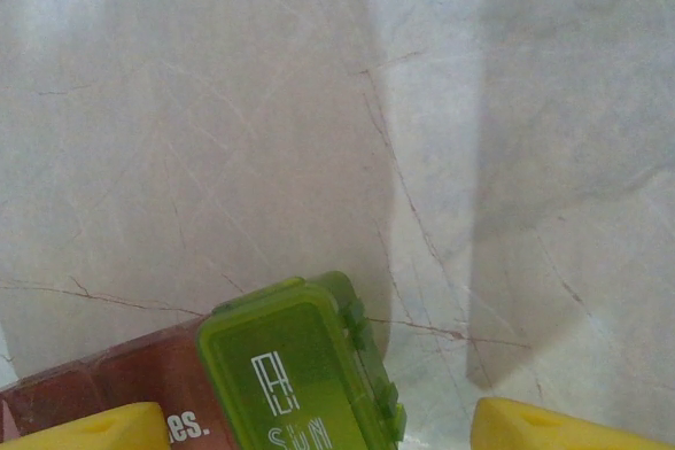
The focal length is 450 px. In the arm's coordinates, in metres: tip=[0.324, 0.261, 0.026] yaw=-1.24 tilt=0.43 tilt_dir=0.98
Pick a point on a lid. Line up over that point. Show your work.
Lid: at (305, 390)
Spot straight below the gripper: (316, 424)
Offset right in the image ≈ 0.001 m
Offset up in the image ≈ 0.012 m
Image right, in the arm's axes = (cos(yaw), sin(yaw)) = (cos(-1.24), sin(-1.24)) = (0.325, -0.946)
Image up, in the arm's axes = (-sin(yaw), cos(yaw)) = (0.946, 0.325)
Move = offset right · image right + offset up · image up = 0.001 · (0.325, -0.946) + 0.012 · (0.946, 0.325) = (0.012, 0.003) m
Goal = tip + move = (0.324, 0.261) + (0.012, 0.003) = (0.336, 0.264) m
Length of the move = √(0.012² + 0.003²) = 0.012 m
Lined up to begin with (within 0.02 m)? 0.012 < 0.02, so yes
